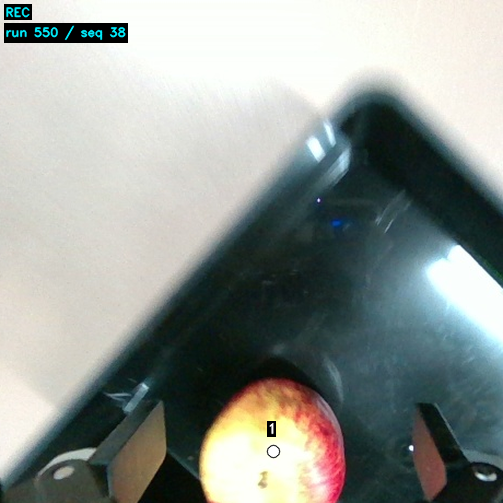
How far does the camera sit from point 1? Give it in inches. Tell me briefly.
7.8 inches.
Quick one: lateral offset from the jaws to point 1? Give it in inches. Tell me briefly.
0.4 inches to the left or so.
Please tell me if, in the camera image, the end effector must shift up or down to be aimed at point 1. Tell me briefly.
Down.
